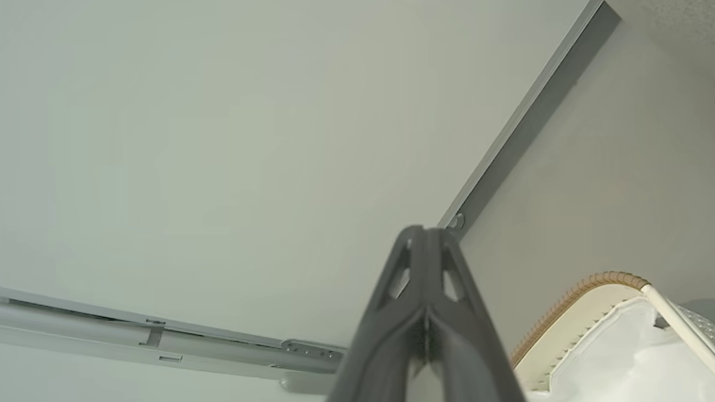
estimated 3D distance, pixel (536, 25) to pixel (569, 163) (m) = 0.22
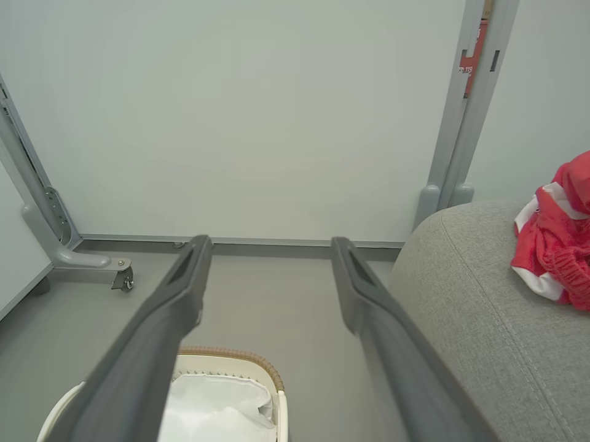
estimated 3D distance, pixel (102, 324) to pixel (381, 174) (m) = 0.75
